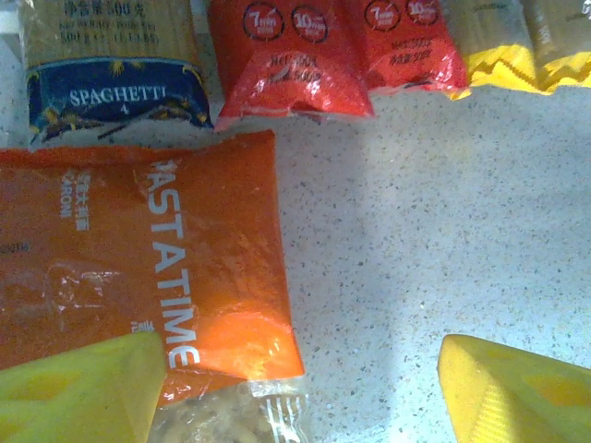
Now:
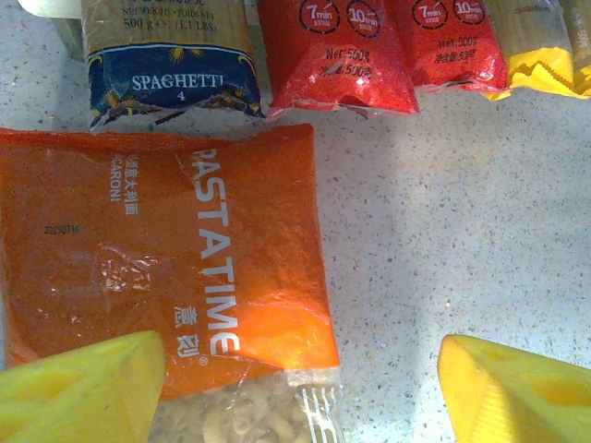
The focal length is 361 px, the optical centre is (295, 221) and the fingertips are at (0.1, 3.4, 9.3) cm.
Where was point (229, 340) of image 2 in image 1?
[188, 353]
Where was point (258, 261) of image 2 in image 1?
[215, 272]
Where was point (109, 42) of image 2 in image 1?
[46, 58]
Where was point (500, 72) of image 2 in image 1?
[459, 71]
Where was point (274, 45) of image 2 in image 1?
[223, 53]
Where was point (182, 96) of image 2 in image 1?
[125, 109]
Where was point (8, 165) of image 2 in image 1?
out of view
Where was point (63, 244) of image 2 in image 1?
[12, 262]
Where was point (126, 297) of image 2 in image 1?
[79, 314]
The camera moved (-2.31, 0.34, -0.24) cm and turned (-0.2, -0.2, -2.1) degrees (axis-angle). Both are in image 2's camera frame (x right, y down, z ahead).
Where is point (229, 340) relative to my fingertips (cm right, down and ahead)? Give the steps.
Match in image 1: (188, 353)
Lens distortion: small
With the camera's turn undone = (188, 353) rotated by (0.2, 0.2, 2.1) degrees = (185, 347)
Shift in x = 185 - 229 = -44 px
Pixels from centre = 185 - 295 = -110 px
Depth = (focal length · move right - pixels from centre · move ahead) / shift = (361 · (-2.31) - (-110) · (-0.24)) / (-44) = (-833.91 - 26.4) / (-44) = -860.31 / (-44) = 19.6 cm
Right of the camera = (x - centre x) · depth / focal length = (229 - 295) · 19.6 / 361 = -3.6 cm
Down from the camera = (y - centre y) · depth / focal length = (340 - 221) · 19.6 / 361 = 6.5 cm
From the fingertips = (right, down, depth) - fingertips = (-3.6, 6.5, 19.6) - (0.1, 3.4, 9.3) = (-3.7, 3.1, 10.3) cm
If I closed now, would that point be between the fingertips? no
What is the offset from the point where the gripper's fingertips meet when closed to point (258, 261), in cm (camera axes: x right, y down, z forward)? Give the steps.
Match in image 1: (215, 272)
Lens distortion: small
With the camera's turn undone = (215, 272) rotated by (0.2, 0.2, 2.1) degrees = (215, 268)
Shift in x = 215 - 258 = -43 px
Pixels from centre = 215 - 295 = -80 px
Depth = (focal length · move right - pixels from centre · move ahead) / shift = (361 · (-2.31) - (-80) · (-0.24)) / (-43) = (-833.91 - 19.2) / (-43) = -853.11 / (-43) = 19.8 cm
Right of the camera = (x - centre x) · depth / focal length = (258 - 295) · 19.8 / 361 = -2.0 cm
Down from the camera = (y - centre y) · depth / focal length = (261 - 221) · 19.8 / 361 = 2.2 cm
From the fingertips = (right, down, depth) - fingertips = (-2.0, 2.2, 19.8) - (0.1, 3.4, 9.3) = (-2.1, -1.2, 10.5) cm
If I closed now, would that point be between the fingertips? no
